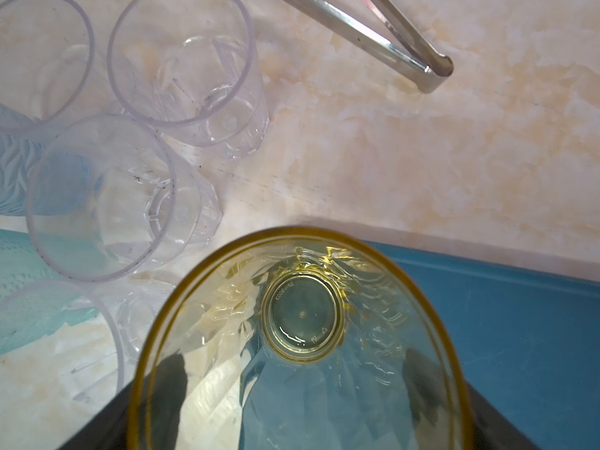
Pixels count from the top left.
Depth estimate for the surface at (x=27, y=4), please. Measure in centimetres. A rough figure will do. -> The surface at (x=27, y=4) sits about 15 cm away.
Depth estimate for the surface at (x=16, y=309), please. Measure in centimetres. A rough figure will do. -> The surface at (x=16, y=309) sits about 14 cm away.
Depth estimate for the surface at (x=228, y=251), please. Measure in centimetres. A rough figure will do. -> The surface at (x=228, y=251) sits about 7 cm away.
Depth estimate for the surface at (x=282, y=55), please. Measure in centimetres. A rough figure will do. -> The surface at (x=282, y=55) sits about 23 cm away.
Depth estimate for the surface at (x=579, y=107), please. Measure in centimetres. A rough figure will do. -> The surface at (x=579, y=107) sits about 21 cm away.
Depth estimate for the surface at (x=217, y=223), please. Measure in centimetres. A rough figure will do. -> The surface at (x=217, y=223) sits about 22 cm away.
